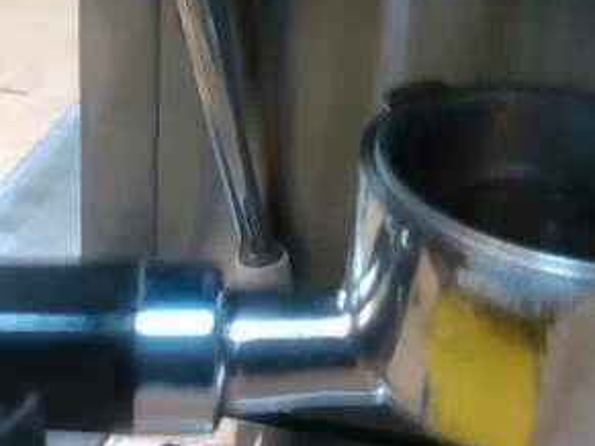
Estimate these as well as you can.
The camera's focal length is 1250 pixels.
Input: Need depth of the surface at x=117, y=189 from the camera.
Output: Roughly 0.303m
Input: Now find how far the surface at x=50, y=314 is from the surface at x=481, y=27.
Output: Roughly 0.123m
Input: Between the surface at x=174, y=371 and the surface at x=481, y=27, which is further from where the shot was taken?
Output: The surface at x=481, y=27
